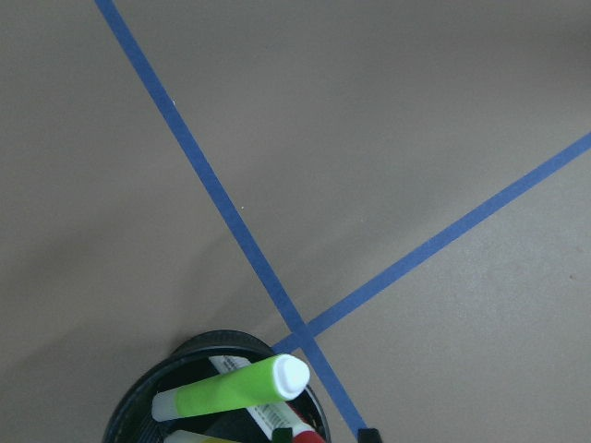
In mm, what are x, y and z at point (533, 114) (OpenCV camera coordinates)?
(178, -81, 321)

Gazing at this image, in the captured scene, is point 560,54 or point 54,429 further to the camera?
point 560,54

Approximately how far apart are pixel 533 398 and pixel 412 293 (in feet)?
0.364

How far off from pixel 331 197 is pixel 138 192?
0.124 meters

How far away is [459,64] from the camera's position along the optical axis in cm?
31.6

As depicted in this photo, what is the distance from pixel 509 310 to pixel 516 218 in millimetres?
66

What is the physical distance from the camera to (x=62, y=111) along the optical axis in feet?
0.878

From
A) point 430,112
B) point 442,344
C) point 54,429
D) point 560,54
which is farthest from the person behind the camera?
point 560,54

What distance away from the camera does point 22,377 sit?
244mm

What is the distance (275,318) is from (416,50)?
8.50 inches

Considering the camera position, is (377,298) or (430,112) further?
(430,112)

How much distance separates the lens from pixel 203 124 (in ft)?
0.920

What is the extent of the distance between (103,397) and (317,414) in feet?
0.439

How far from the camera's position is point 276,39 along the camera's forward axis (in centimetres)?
29.6

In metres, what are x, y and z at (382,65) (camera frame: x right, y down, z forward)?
(0.062, -0.113, 0.306)

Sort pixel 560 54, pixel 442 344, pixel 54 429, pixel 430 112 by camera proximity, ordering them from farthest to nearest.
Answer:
pixel 560 54 → pixel 430 112 → pixel 442 344 → pixel 54 429

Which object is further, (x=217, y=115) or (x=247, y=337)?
(x=217, y=115)

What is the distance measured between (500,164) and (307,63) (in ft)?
0.517

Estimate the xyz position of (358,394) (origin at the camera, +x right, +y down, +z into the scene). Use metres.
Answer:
(0.040, 0.109, 0.273)

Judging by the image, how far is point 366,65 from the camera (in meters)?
0.304

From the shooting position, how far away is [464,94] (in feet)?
1.029

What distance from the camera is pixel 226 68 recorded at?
0.944 ft

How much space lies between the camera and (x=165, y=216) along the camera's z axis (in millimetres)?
269
